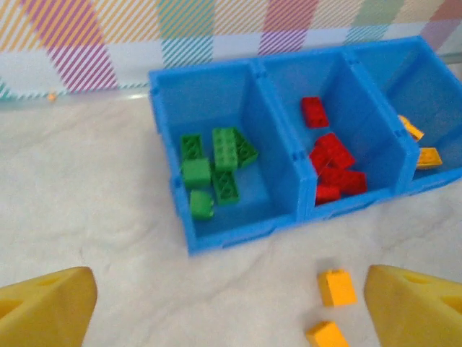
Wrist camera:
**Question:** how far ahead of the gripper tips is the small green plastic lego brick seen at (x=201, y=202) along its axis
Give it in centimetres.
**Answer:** Something like 26.5 cm.

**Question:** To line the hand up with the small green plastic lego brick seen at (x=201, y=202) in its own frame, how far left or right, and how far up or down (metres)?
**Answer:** Aligning the claw with the small green plastic lego brick seen at (x=201, y=202) in the gripper's frame takes 0.035 m left and 0.132 m down.

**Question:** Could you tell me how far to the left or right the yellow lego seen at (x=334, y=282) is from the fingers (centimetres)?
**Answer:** 13.6 cm right to line up with the yellow lego seen at (x=334, y=282).

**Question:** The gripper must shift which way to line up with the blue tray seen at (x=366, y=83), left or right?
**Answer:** right

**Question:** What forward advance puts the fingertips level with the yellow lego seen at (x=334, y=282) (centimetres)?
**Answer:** 19.3 cm.

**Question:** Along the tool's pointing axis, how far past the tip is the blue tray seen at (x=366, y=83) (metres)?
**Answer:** 0.358 m forward.

